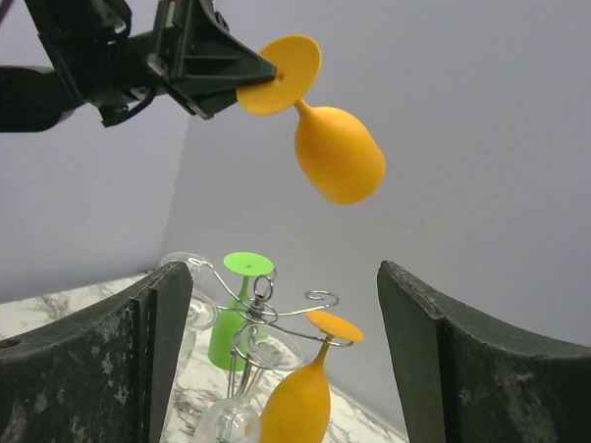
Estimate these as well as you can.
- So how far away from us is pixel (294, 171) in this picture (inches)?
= 36.2
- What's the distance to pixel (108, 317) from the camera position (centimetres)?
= 9.0
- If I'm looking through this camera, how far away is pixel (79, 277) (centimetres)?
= 99.6
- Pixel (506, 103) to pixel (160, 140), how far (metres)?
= 0.827
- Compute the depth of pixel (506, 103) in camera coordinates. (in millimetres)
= 672
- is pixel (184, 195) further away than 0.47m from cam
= Yes.
